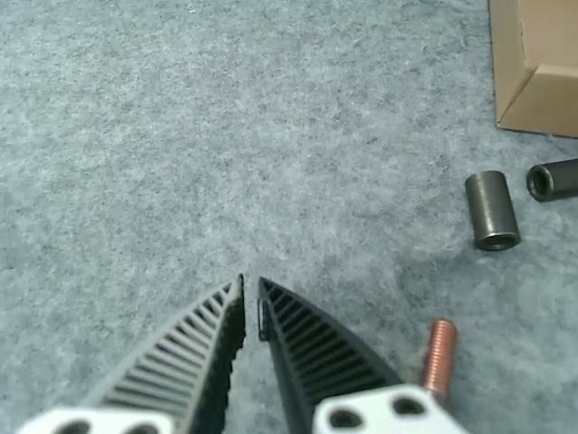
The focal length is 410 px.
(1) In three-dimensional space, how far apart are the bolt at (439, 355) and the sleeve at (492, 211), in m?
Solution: 0.070 m
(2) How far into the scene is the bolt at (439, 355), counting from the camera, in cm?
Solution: 15.8 cm
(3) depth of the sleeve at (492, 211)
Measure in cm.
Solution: 18.3 cm
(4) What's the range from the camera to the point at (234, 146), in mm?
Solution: 226 mm
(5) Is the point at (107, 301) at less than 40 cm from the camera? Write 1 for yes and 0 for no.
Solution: 1
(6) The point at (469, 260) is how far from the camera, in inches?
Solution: 7.3 in
